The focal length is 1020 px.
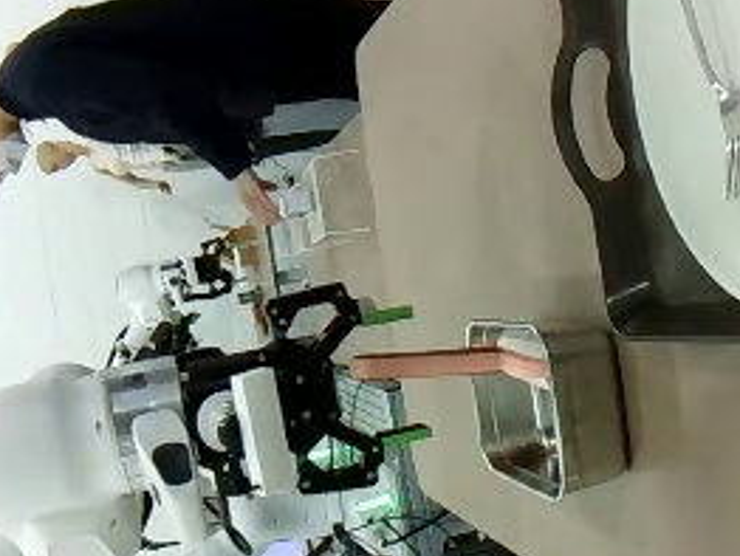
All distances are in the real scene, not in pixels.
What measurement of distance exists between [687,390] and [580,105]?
21.7 centimetres

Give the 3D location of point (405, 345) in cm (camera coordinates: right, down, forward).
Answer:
(4.4, 8.6, 130.3)

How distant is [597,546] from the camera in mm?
779

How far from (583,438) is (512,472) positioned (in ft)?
0.436

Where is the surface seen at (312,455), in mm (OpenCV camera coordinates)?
(-43, 128, 733)

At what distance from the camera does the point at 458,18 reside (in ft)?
3.046

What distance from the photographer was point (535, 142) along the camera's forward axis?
791mm

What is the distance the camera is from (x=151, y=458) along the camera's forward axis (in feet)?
2.101

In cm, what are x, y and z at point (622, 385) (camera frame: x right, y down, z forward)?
(17.4, 7.4, 69.1)

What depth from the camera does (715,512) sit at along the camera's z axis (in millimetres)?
587

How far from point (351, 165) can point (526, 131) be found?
1.498m

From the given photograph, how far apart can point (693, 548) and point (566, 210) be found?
269 mm

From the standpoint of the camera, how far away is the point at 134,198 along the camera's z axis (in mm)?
5116

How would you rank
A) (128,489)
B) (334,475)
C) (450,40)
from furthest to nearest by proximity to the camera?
(450,40) > (334,475) > (128,489)

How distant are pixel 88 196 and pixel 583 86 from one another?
4595mm

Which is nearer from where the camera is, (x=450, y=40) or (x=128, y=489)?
(x=128, y=489)

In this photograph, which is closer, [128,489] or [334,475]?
[128,489]

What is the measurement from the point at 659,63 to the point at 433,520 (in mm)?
1844

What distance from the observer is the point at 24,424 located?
2.144 feet

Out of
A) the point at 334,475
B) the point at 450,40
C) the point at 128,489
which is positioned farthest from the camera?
the point at 450,40

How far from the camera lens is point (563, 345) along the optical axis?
0.685 m

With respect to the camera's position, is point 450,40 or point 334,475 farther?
point 450,40

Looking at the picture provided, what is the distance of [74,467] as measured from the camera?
2.150ft
